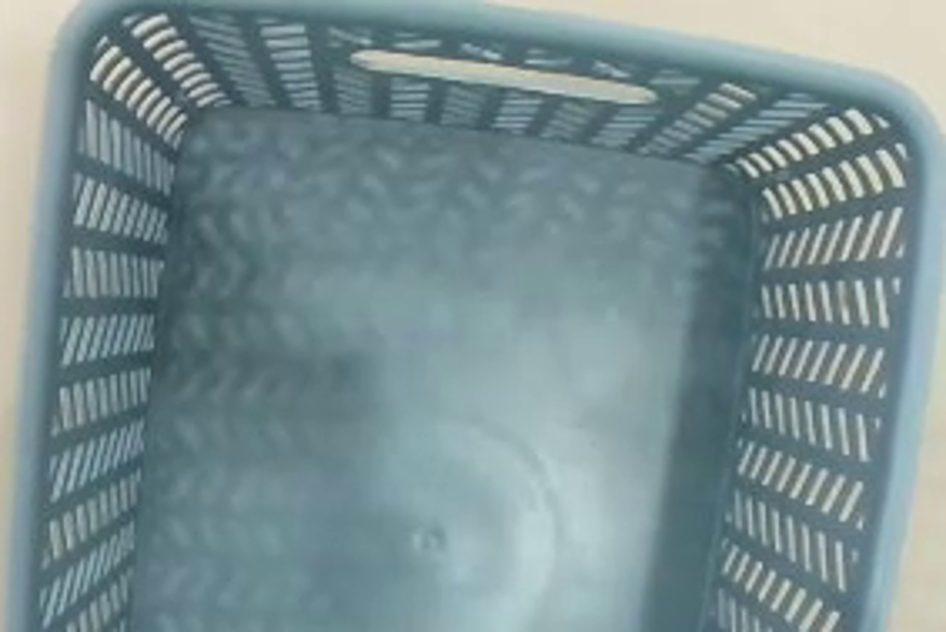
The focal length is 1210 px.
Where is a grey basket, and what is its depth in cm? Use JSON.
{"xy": [479, 346], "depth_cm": 40.1}
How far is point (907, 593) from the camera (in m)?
0.41
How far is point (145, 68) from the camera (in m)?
0.32
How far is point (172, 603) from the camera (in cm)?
41.8
